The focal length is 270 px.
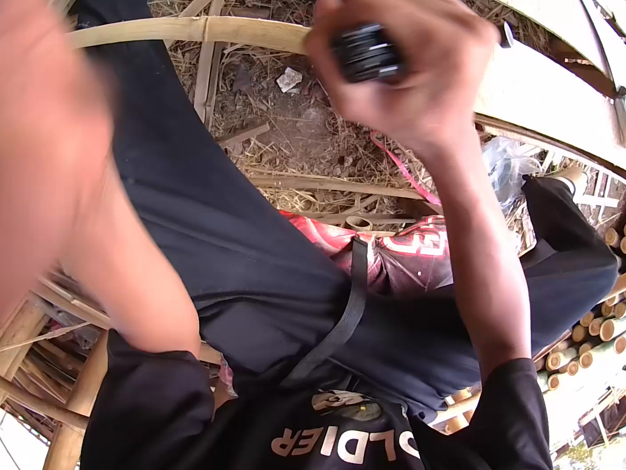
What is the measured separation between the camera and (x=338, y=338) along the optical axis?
288 millimetres

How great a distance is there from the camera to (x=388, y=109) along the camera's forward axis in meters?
0.121

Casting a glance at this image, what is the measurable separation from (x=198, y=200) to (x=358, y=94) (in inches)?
7.16

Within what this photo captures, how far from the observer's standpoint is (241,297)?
10.71 inches

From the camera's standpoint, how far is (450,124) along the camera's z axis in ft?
0.407

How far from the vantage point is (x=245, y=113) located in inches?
20.89

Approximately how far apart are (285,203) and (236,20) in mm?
446

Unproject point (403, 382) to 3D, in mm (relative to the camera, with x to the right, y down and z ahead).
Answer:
(125, 205, 324)

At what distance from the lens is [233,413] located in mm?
222

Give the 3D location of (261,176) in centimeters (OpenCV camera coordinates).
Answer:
(-11.2, -12.6, 57.4)

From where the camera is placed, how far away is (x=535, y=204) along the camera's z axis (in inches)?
18.58

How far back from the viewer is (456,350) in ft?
0.999

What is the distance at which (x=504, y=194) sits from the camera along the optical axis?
59.4 centimetres

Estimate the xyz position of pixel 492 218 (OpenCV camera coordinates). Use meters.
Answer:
(0.137, -0.011, 0.176)
